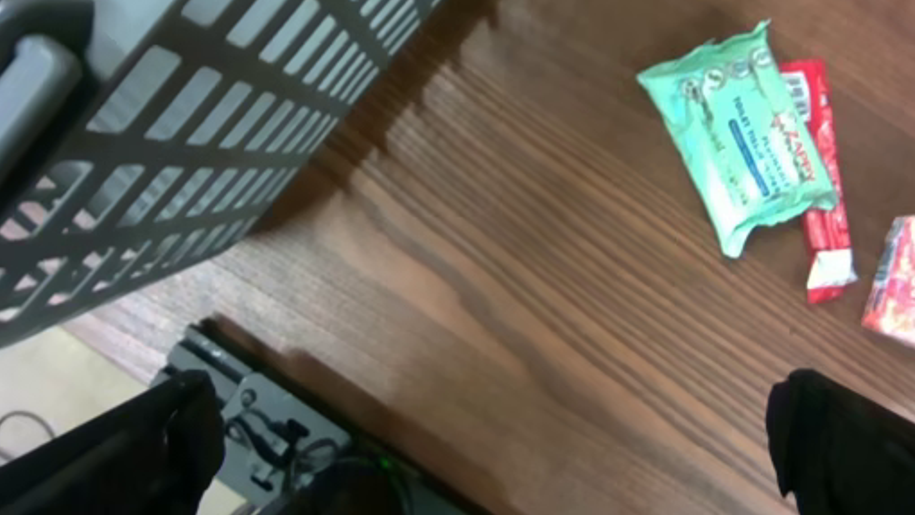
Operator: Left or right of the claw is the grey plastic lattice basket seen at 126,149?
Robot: left
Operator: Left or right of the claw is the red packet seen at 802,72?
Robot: right
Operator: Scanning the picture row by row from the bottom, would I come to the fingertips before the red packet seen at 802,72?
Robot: Yes.
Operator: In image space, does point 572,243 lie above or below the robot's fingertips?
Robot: In the picture, point 572,243 is above the robot's fingertips.
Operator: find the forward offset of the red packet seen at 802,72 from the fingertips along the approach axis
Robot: 29.6 centimeters forward.
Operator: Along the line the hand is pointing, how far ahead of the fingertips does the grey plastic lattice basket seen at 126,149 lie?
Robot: Around 7.7 centimeters to go.
